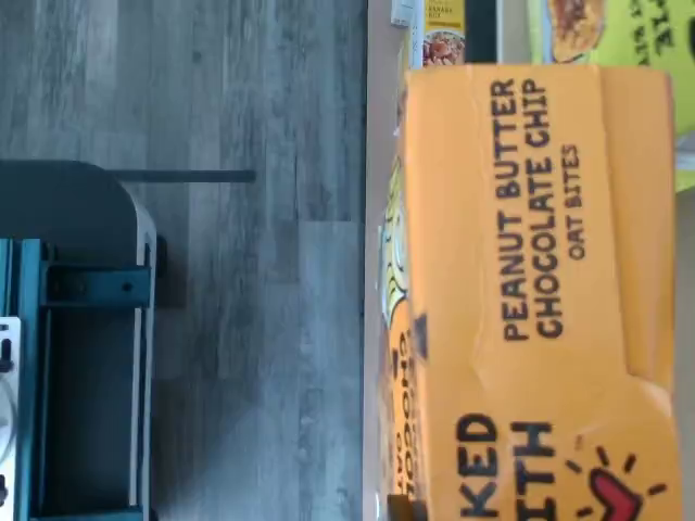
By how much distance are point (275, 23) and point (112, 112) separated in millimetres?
300

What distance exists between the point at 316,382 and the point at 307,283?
6.06 inches

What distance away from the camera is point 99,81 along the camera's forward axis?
1049mm

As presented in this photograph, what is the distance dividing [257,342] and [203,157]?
1.003ft

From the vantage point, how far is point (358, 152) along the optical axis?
1.064 m

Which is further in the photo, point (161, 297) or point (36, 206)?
point (161, 297)

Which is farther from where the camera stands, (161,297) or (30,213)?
(161,297)

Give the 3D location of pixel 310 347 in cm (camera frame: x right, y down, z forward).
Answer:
(-7.3, 11.7, 101.5)

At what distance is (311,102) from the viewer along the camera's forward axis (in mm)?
1067

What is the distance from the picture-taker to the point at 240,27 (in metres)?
1.078

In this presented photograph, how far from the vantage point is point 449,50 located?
32.18 inches

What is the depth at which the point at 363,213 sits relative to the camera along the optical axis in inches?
41.44

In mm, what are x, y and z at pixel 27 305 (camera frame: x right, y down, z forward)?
(-299, 30, 600)

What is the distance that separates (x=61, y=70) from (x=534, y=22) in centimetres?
93.4

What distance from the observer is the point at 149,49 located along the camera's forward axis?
3.488 ft

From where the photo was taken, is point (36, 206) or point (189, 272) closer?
point (36, 206)

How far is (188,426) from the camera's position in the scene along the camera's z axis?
98.6cm
